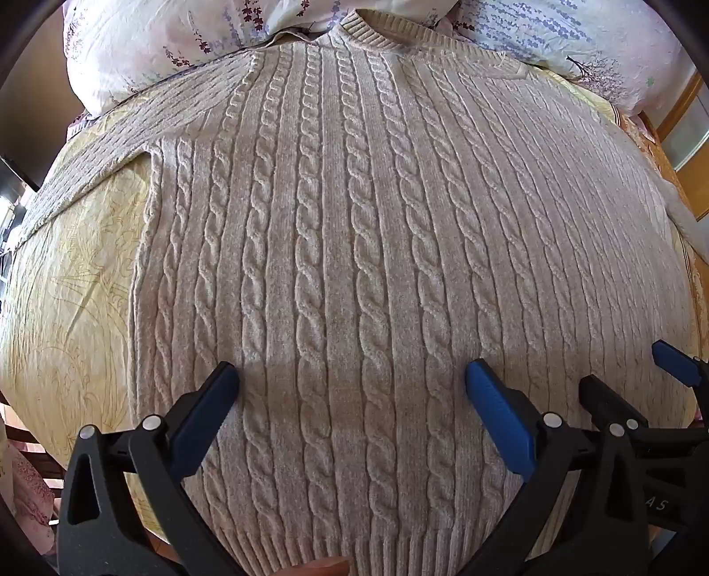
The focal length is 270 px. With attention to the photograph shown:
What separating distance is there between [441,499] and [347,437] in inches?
2.10

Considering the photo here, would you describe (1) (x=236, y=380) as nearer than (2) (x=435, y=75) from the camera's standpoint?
Yes

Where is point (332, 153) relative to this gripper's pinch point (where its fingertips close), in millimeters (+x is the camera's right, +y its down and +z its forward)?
(-11, -113, 13)

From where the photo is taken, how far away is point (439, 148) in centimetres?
14.6

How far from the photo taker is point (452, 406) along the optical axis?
103 mm

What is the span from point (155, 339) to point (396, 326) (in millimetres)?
117

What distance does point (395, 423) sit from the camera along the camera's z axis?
0.10 m

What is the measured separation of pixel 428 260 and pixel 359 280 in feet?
0.11

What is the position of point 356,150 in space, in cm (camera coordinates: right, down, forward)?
(0.2, -8.0, 14.3)

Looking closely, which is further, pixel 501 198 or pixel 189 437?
pixel 501 198

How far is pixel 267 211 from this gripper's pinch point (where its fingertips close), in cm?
8.7

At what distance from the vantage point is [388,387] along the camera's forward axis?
0.10 meters

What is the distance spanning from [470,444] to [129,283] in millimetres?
202

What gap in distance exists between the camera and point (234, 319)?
11.4 cm

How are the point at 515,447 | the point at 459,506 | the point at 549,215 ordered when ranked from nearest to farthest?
1. the point at 515,447
2. the point at 459,506
3. the point at 549,215

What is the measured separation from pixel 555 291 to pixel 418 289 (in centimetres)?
8.3

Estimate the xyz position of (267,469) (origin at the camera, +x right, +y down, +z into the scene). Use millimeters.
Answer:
(-36, 77, 93)

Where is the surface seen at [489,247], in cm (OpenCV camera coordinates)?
(7.1, -2.2, 12.7)

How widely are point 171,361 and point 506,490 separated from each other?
17.2 cm

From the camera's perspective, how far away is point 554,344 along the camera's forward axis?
11.0 centimetres

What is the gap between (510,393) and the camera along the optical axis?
78 millimetres

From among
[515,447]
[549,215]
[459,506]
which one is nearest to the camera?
[515,447]

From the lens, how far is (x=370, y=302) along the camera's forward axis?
0.381 ft

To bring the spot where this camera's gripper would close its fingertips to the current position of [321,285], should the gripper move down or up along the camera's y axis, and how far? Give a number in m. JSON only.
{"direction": "up", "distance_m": 0.037}

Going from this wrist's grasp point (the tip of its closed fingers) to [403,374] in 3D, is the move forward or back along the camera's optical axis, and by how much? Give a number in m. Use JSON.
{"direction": "back", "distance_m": 0.024}

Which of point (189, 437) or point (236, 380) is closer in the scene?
point (189, 437)

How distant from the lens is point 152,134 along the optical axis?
0.16 m
